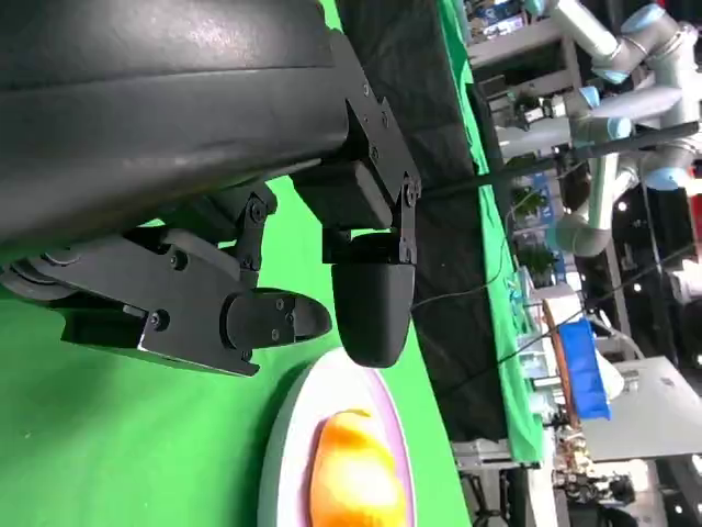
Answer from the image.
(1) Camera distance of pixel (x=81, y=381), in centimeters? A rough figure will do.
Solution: 15
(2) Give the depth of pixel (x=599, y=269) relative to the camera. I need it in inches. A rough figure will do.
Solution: 217
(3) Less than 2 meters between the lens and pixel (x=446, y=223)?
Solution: Yes.
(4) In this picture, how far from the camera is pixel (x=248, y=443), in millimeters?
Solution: 223
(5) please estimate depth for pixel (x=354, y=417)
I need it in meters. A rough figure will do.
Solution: 0.29
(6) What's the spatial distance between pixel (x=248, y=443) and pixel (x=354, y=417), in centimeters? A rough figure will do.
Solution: 9
